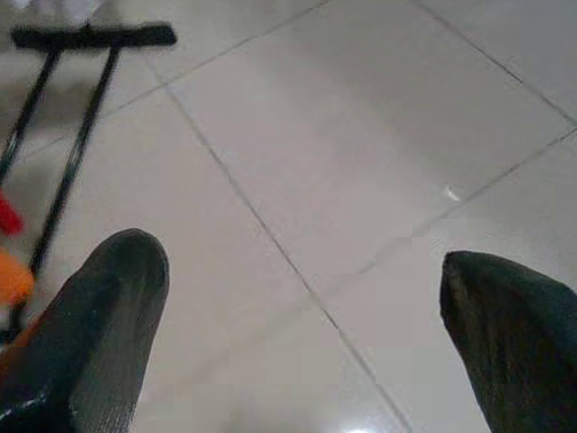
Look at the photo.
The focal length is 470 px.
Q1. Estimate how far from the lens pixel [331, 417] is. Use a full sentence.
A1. Looking through the camera, pixel [331, 417] is about 24.0 inches away.

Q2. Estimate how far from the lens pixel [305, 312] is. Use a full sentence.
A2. Looking through the camera, pixel [305, 312] is about 26.6 inches away.

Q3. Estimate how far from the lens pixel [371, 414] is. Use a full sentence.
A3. Looking through the camera, pixel [371, 414] is about 24.0 inches away.

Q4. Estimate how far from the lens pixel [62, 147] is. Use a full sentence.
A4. Looking through the camera, pixel [62, 147] is about 32.7 inches away.

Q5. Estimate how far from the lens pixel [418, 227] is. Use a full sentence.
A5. Looking through the camera, pixel [418, 227] is about 29.2 inches away.

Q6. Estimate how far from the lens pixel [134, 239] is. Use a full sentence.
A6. Looking through the camera, pixel [134, 239] is about 3.6 inches away.

